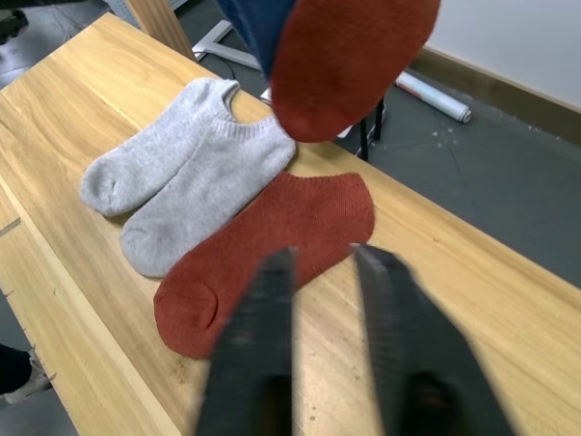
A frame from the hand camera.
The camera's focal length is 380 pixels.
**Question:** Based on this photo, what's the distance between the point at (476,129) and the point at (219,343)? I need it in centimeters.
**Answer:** My estimate is 118.3 centimeters.

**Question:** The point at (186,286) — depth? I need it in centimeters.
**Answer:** About 29.1 centimeters.

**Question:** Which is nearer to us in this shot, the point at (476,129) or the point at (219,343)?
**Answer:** That would be the point at (219,343).

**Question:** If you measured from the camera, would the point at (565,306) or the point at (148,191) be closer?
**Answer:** The point at (565,306) is in front.

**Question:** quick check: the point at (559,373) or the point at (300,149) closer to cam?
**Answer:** Closer: the point at (559,373)

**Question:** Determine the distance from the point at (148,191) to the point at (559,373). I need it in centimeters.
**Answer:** I'd say 33.7 centimeters.

